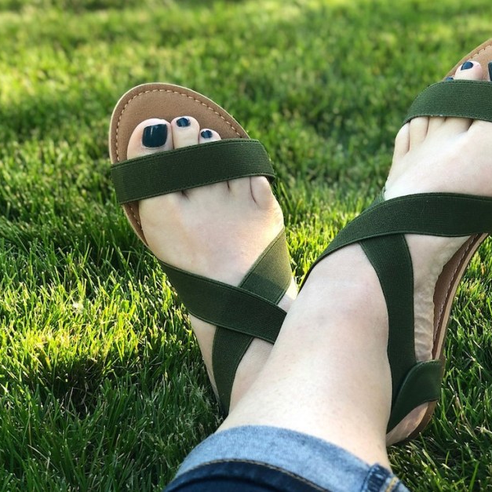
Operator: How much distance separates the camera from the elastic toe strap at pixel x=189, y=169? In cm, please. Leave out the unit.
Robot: 58.6
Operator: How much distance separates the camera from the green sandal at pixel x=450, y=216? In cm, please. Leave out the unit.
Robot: 53.8
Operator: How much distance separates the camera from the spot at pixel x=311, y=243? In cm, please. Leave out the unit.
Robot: 59.8
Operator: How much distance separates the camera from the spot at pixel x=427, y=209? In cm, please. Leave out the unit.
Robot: 53.9
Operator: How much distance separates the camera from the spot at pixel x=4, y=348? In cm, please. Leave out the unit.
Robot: 51.5
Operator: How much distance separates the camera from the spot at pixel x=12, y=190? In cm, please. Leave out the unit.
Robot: 64.6
